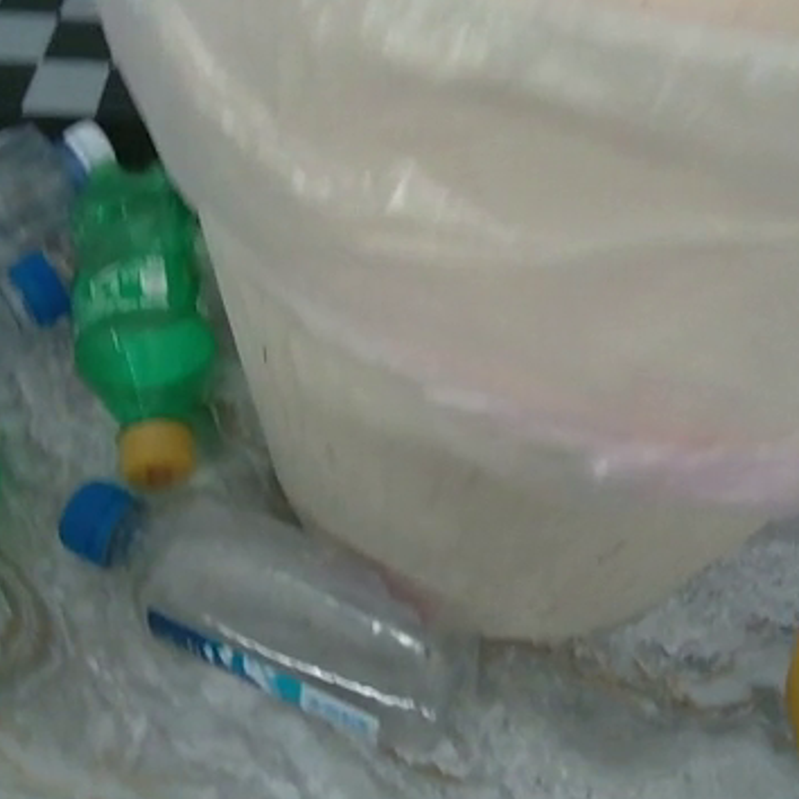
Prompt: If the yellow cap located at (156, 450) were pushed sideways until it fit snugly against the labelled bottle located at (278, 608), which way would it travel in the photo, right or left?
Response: right

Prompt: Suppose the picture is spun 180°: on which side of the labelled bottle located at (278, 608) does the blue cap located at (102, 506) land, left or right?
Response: right

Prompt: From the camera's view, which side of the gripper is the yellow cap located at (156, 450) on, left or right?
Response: left

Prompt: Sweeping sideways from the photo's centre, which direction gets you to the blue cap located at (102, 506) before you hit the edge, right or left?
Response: left

